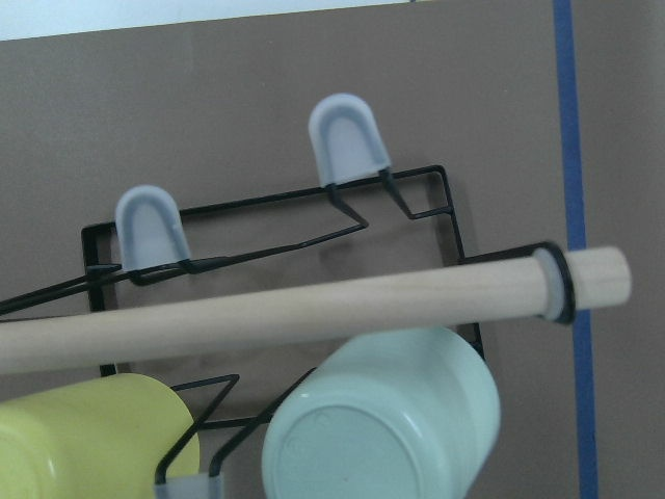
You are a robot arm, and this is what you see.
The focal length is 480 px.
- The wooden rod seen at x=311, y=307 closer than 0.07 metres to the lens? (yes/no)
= No
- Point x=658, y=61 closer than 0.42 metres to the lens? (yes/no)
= Yes
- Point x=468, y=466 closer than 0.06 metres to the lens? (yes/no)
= No
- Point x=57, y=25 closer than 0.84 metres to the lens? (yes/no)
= Yes
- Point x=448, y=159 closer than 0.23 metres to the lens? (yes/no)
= No
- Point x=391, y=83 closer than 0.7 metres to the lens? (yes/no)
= Yes
